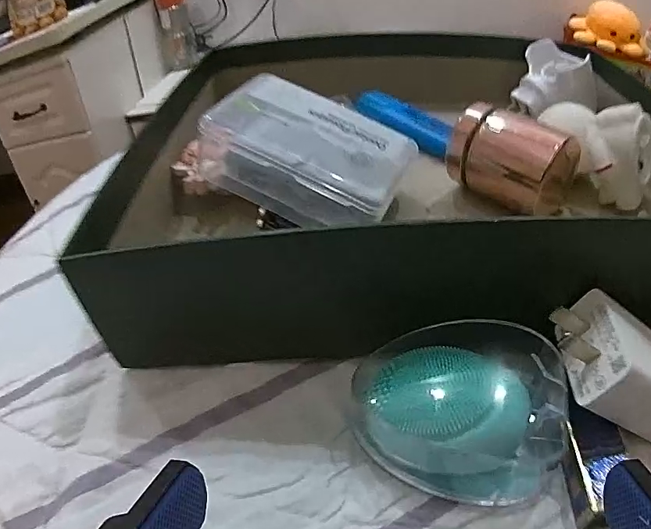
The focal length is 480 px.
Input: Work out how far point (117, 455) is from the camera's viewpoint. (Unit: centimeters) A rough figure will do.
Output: 15 cm
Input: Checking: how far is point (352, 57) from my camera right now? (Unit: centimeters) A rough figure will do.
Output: 32 cm
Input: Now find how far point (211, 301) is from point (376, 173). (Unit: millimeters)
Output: 91 mm
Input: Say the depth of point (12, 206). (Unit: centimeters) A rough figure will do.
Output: 169 cm
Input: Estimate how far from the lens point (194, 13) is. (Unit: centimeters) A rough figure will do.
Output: 125 cm
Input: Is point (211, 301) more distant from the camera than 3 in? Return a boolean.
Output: true
